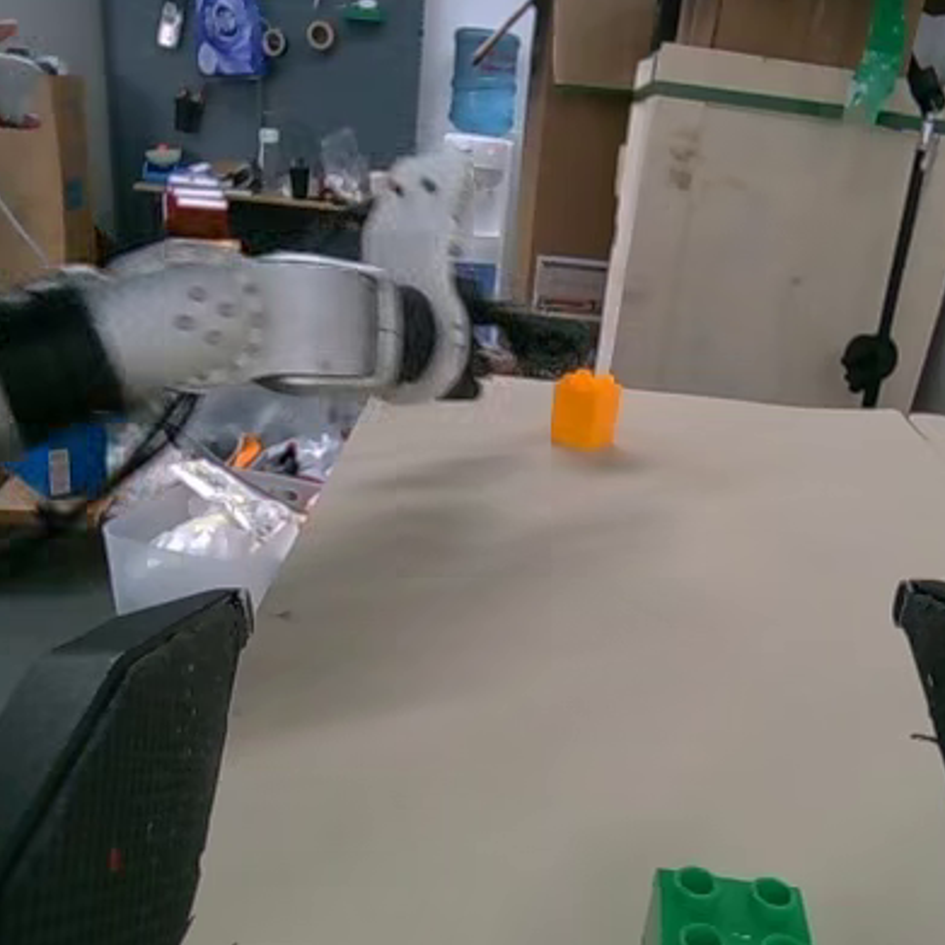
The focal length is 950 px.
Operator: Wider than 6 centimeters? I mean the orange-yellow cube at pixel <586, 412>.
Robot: no
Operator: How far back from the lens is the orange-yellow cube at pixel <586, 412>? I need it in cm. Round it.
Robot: 58 centimeters or so.
